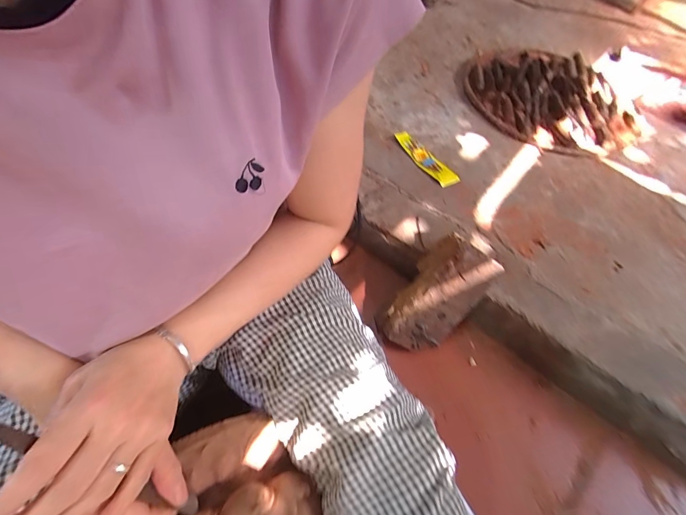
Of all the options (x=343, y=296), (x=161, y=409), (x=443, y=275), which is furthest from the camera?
(x=443, y=275)

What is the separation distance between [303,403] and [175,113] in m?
0.29

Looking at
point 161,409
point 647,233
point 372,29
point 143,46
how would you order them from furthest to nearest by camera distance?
point 647,233 → point 161,409 → point 372,29 → point 143,46

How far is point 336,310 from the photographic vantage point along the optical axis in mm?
414

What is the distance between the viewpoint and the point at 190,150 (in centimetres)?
17.8

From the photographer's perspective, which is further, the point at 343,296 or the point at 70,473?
the point at 343,296

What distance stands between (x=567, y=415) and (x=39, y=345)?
0.72 metres

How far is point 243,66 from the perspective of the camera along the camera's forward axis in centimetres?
17.1

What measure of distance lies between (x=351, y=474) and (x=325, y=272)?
231 mm

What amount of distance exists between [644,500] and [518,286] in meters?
0.37

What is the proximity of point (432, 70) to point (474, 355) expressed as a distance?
2.809 ft

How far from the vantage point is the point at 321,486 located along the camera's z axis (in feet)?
1.14

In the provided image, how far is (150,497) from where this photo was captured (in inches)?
9.93

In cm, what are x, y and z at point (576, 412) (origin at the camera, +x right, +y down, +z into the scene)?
(40.1, 26.7, 55.7)

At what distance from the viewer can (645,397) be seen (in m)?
0.48

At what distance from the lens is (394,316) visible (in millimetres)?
570

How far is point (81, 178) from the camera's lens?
0.17 m

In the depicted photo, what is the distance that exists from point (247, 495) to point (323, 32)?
1.222ft

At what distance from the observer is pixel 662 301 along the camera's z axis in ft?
2.14

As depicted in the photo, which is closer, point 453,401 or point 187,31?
point 187,31

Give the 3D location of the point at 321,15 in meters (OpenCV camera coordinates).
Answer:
(-0.011, -0.124, 0.167)

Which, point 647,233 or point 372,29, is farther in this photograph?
point 647,233

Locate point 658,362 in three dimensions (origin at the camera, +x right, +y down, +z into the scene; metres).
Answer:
(0.505, 0.167, 0.518)
